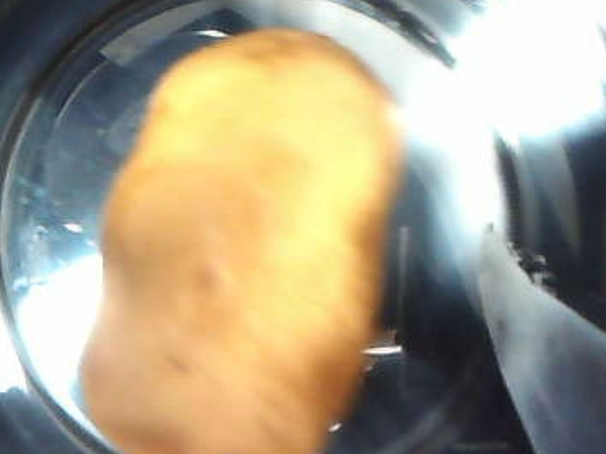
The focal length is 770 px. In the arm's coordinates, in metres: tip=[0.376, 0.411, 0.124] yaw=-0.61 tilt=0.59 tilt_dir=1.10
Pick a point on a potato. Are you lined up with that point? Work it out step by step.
Potato: pixel (240, 256)
Going straight down, the gripper lands at: (218, 265)
Offset right in the picture ≈ 0.004 m
Offset up in the picture ≈ 0.001 m
Picture right, in the arm's axes = (cos(yaw), sin(yaw)) = (cos(-0.61), sin(-0.61)) = (0.820, -0.573)
Picture up, in the arm's axes = (-sin(yaw), cos(yaw)) = (0.573, 0.820)
Move = offset right · picture right + offset up · picture up = 0.004 · (0.820, -0.573) + 0.001 · (0.573, 0.820) = (0.004, -0.001) m
Goal = tip + move = (0.376, 0.411) + (0.004, -0.001) = (0.380, 0.410) m
Distance to move = √(0.004² + (-0.001)²) = 0.004 m
Lined up (within 0.02 m)? 0.004 < 0.02, so yes
